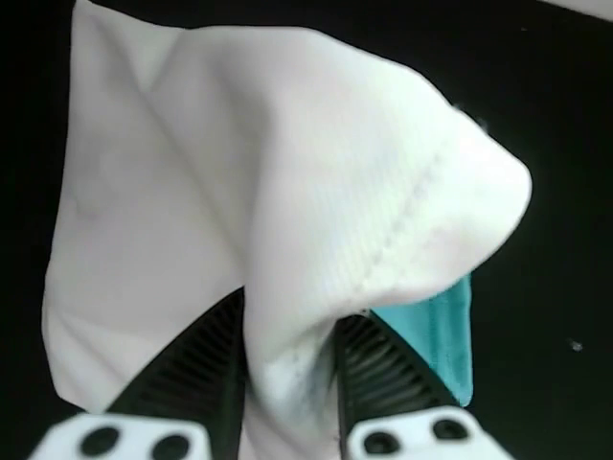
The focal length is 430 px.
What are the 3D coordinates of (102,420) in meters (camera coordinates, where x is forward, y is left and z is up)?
(0.075, 0.034, -0.034)

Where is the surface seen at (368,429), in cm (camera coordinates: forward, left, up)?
(7.6, -1.2, -3.6)

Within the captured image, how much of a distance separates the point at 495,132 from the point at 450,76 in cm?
4.5

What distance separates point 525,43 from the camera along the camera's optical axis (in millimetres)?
286

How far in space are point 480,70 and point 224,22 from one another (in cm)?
16.0

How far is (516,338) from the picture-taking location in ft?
0.834

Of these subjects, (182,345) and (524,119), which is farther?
(524,119)

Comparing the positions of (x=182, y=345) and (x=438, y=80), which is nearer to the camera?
(x=182, y=345)

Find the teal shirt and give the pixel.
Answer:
(441, 335)

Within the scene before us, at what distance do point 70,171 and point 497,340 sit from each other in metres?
0.244

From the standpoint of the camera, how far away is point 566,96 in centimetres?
28.8

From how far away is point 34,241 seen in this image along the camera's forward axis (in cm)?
20.5

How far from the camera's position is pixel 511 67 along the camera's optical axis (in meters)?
0.281

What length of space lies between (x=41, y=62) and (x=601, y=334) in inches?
13.81

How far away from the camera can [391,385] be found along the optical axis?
0.089 m

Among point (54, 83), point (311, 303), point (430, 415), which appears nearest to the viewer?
point (430, 415)

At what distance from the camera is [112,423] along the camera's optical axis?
0.074m

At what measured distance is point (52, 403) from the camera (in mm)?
195
